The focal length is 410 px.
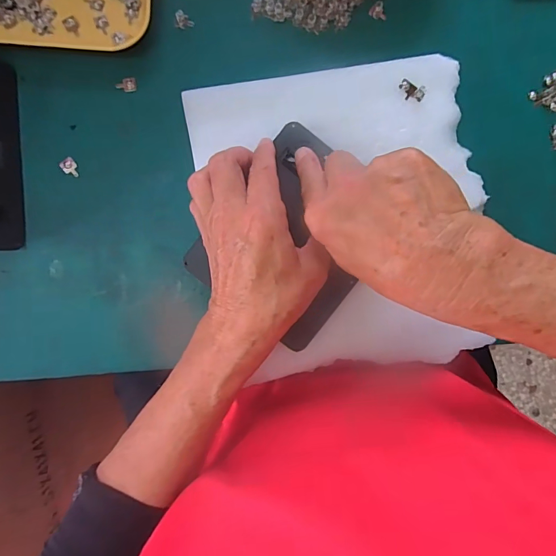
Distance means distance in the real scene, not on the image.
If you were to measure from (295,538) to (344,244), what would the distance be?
0.148m

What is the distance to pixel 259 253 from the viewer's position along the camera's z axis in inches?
9.41

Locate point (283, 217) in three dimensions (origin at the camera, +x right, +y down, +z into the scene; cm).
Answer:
(0.4, -3.7, 24.4)

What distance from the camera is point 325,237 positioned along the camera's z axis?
0.749ft

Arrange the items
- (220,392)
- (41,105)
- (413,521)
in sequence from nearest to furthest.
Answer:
1. (413,521)
2. (220,392)
3. (41,105)

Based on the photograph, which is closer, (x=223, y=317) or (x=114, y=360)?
(x=223, y=317)

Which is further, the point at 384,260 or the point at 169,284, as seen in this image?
the point at 169,284

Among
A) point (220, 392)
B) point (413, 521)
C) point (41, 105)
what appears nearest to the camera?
point (413, 521)

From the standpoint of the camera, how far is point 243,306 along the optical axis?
0.244 m

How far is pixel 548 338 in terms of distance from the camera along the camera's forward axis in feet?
0.674

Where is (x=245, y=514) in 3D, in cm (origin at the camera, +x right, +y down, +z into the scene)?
(-1.6, 12.3, 22.1)

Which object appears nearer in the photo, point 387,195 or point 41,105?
point 387,195

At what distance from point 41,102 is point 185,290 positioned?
17.3 cm

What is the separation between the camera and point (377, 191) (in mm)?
215

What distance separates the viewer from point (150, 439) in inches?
10.02

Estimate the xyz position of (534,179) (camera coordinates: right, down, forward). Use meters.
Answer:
(0.214, -0.083, 0.328)

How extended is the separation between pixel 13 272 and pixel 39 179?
0.071 metres

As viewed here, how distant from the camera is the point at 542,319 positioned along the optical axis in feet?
0.666

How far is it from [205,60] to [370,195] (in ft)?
0.619

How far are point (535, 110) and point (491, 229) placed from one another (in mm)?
193

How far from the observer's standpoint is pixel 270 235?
0.779ft

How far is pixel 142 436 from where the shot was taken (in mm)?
259

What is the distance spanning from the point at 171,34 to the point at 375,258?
235mm
